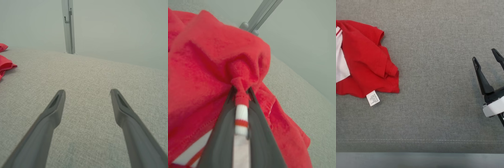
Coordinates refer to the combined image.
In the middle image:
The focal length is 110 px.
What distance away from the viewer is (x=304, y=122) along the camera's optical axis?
0.241 m

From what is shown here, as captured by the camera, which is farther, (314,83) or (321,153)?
(314,83)

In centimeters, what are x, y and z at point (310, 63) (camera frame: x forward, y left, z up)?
(64.8, -31.5, 11.2)

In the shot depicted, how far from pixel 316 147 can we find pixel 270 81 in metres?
0.151

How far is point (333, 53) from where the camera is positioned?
58.4 cm

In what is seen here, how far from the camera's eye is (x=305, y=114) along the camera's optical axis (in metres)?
0.258

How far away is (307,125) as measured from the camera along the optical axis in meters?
0.241

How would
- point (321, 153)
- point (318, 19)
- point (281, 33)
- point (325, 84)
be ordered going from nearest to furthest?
1. point (321, 153)
2. point (318, 19)
3. point (281, 33)
4. point (325, 84)

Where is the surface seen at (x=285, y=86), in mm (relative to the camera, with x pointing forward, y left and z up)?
(267, -73, -4)

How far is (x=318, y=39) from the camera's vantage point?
54.8cm

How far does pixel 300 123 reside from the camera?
23.1 cm

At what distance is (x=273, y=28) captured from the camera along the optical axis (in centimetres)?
54.7

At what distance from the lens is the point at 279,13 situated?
1.614 ft

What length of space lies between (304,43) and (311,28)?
7.4cm

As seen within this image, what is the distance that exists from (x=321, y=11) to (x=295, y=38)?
0.135 metres

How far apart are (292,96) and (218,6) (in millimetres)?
518

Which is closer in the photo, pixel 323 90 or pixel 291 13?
pixel 291 13
